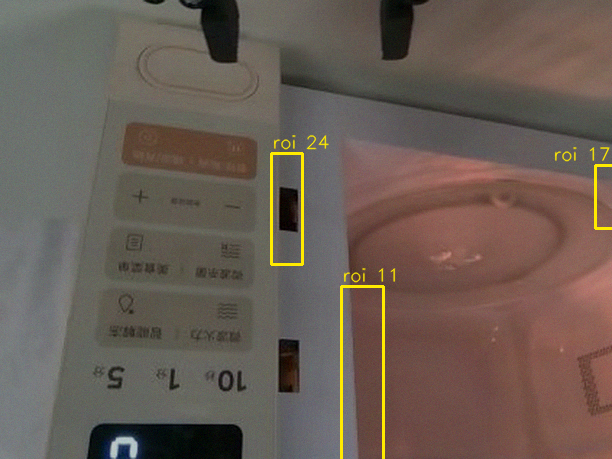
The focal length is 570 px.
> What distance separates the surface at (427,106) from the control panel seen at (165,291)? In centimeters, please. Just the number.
21.8
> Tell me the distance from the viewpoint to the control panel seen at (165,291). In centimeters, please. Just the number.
22.9
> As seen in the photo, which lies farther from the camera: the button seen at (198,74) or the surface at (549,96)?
surface at (549,96)
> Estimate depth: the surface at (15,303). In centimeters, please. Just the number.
52.4
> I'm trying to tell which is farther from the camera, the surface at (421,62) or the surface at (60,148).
surface at (60,148)
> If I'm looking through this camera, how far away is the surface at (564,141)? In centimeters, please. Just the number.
34.3
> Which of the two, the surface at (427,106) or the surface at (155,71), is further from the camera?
surface at (427,106)
